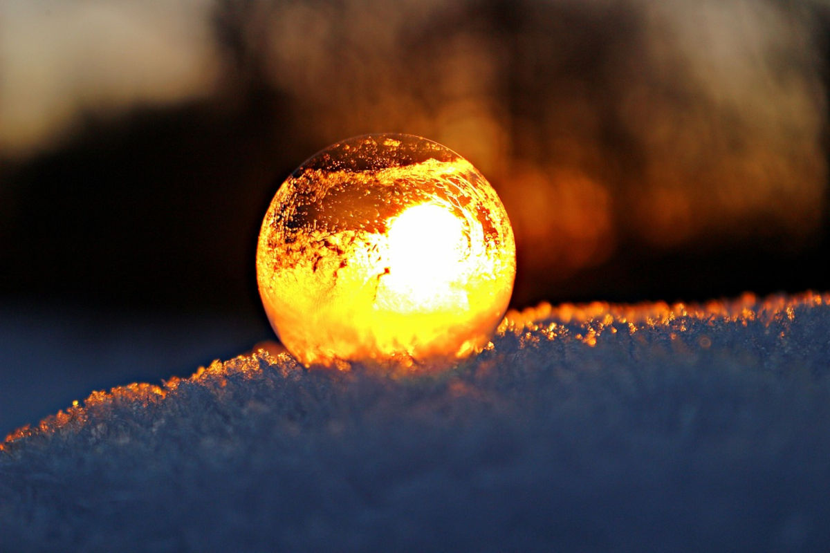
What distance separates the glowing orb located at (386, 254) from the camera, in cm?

Around 20.7 cm.

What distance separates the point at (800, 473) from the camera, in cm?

Around 17.1 cm.

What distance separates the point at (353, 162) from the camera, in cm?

Around 21.4 cm.

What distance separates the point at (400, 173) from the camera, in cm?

Around 21.2 cm.

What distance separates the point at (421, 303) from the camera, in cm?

Around 20.8 cm.

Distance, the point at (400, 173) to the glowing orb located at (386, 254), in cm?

Approximately 1.5 cm.

